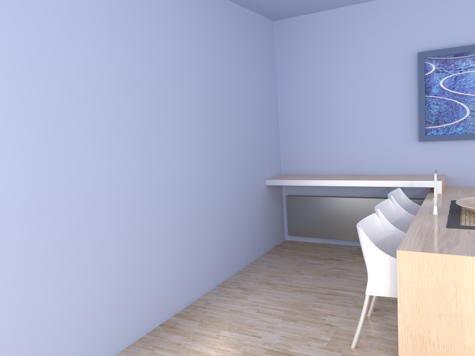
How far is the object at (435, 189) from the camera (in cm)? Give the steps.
Edge pixels: (435, 169), (435, 215)
Real span ≈ 34.3 cm
Span in the image = 215 − 169 = 46 px
Focal length ≈ 410 px
Distance from the camera = focal length × real span / span in the image = 410 × 34.3 / 46 = 305.7 cm
